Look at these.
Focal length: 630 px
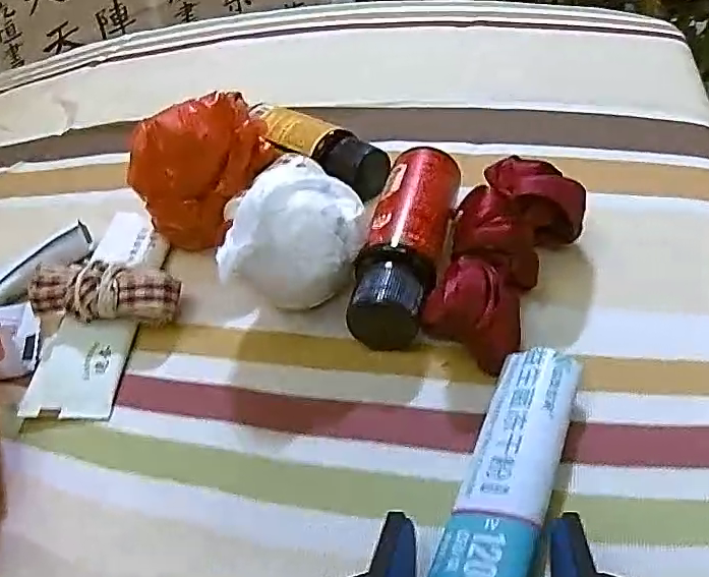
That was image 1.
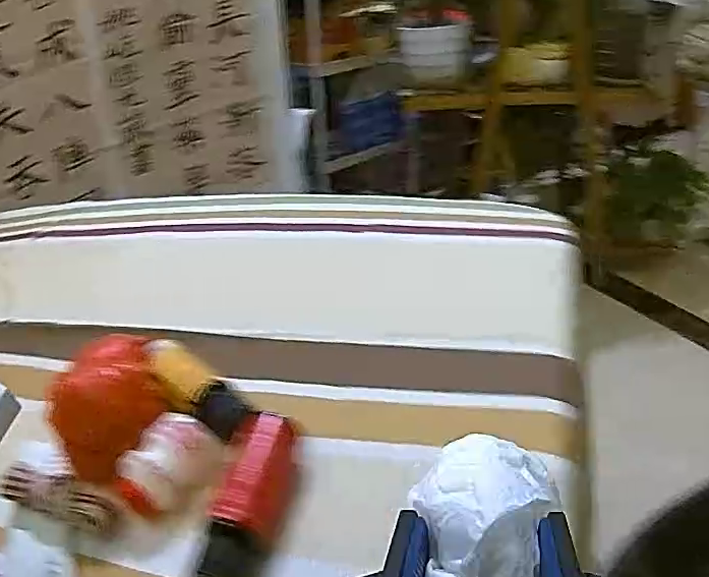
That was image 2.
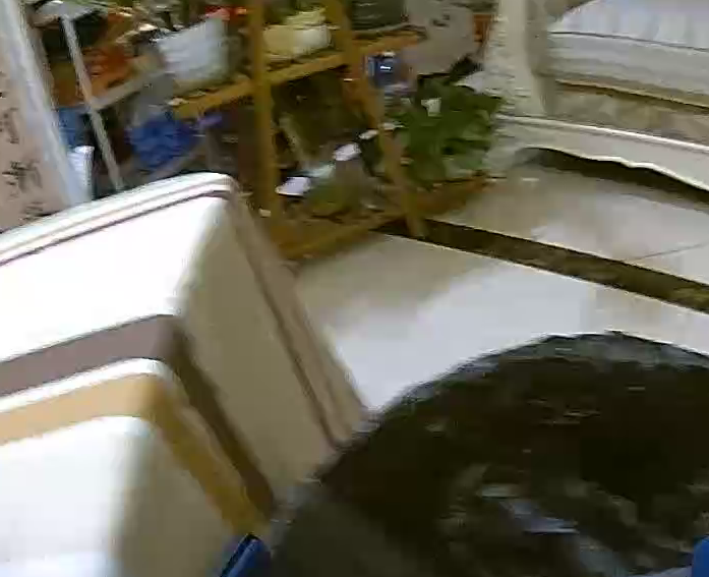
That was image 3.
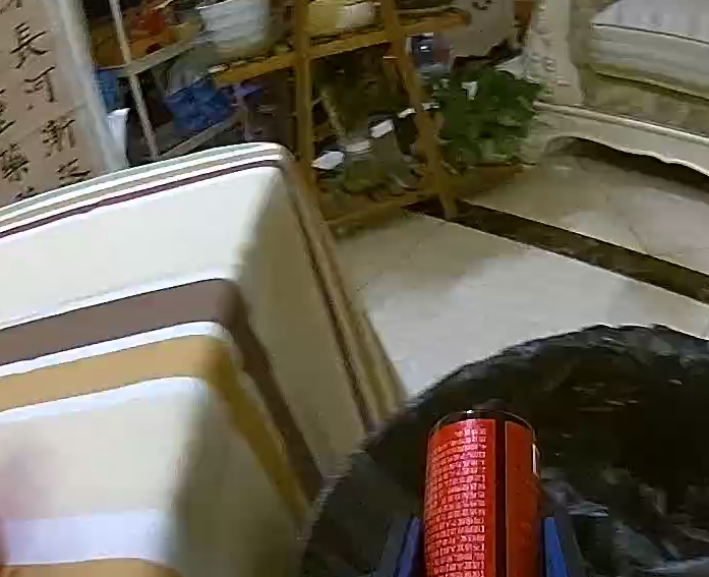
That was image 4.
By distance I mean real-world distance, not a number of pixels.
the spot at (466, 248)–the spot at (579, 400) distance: 43 inches.
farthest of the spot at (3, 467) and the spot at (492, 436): The spot at (3, 467).
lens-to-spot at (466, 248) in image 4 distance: 55 inches.
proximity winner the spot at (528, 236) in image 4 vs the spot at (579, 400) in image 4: The spot at (579, 400) in image 4.
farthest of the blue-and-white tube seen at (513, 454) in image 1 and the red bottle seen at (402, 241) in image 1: The red bottle.
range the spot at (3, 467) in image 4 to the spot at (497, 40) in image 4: 106 inches.
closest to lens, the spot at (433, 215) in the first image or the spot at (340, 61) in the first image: The spot at (433, 215) in the first image.
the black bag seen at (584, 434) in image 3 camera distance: 12 inches.
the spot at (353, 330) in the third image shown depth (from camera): 50 inches.
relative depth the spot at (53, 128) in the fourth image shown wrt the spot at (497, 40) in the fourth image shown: -58 inches.
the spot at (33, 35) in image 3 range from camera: 40 inches.
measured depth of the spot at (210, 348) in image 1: 7 inches.
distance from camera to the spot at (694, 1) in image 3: 50 inches.
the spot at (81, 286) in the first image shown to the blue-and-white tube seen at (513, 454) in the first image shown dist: 6 inches.
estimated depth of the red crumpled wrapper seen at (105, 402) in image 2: 9 inches.
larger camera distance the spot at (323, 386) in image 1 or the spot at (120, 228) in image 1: The spot at (120, 228) in image 1.
